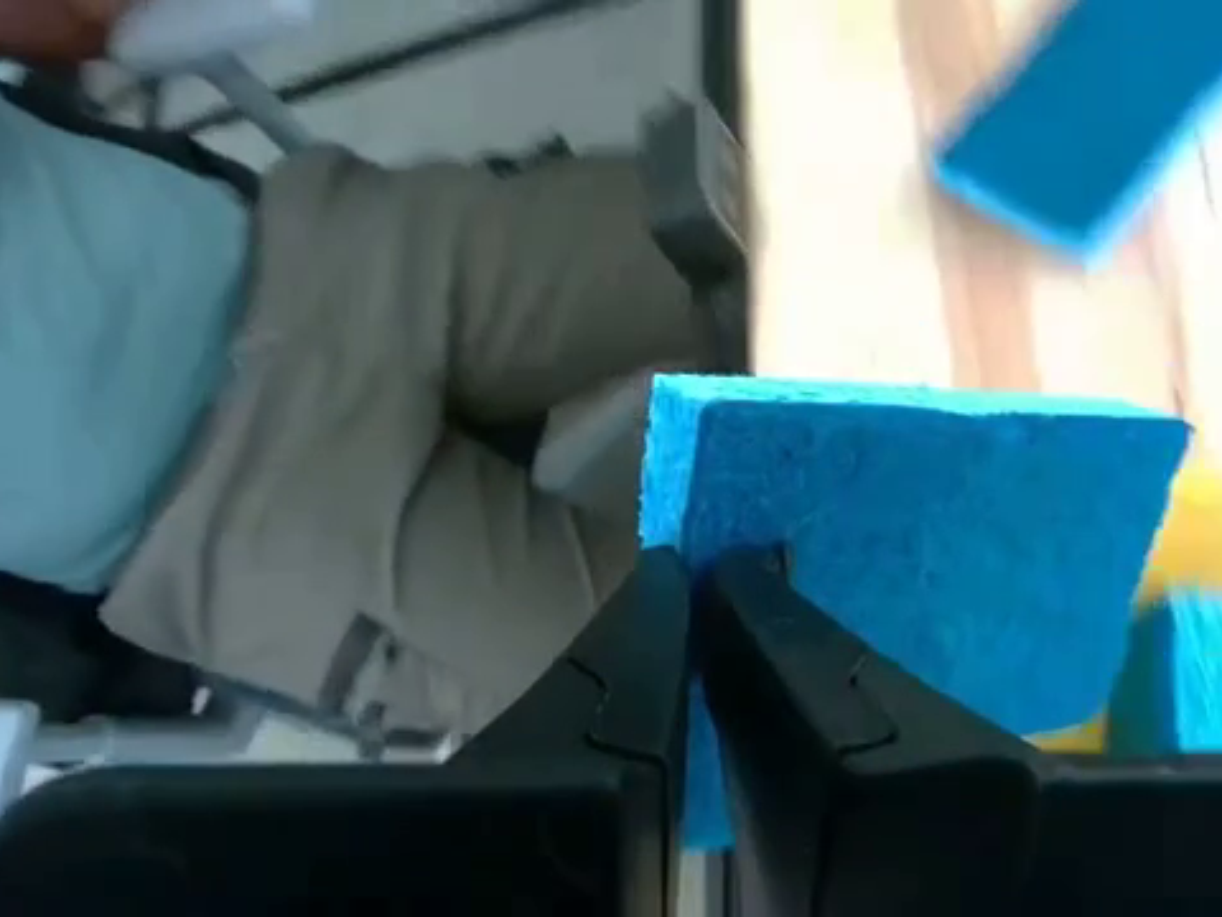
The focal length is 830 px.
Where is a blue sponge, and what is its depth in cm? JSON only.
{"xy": [958, 505], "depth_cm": 11.3}
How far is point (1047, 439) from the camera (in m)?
0.11
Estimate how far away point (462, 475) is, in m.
0.60
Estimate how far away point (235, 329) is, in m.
0.64
